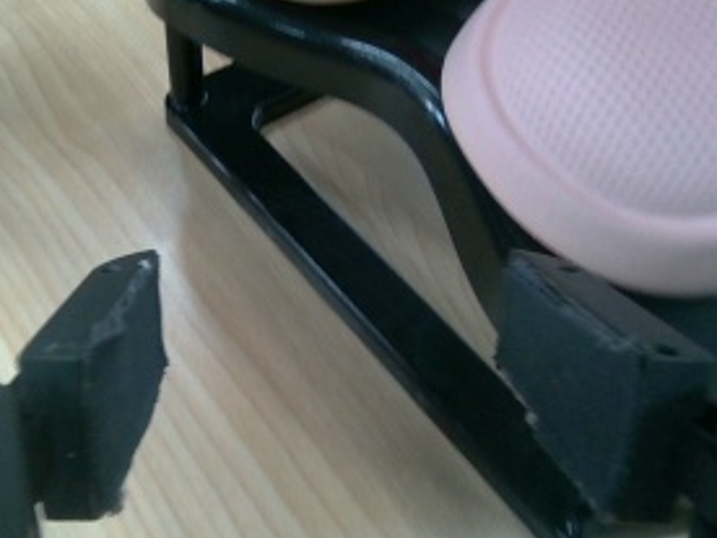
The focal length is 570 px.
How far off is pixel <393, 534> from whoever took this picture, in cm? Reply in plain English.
The depth of pixel <393, 534> is 19.9 centimetres.

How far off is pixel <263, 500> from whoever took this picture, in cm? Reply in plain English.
The depth of pixel <263, 500> is 19.6 centimetres.

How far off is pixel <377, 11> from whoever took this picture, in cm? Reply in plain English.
The depth of pixel <377, 11> is 16.9 centimetres.

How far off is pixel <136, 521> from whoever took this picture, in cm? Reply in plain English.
The depth of pixel <136, 521> is 18.4 centimetres.

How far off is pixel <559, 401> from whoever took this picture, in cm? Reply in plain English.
The depth of pixel <559, 401> is 8.7 centimetres.

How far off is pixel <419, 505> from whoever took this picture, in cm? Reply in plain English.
The depth of pixel <419, 505> is 20.6 centimetres.

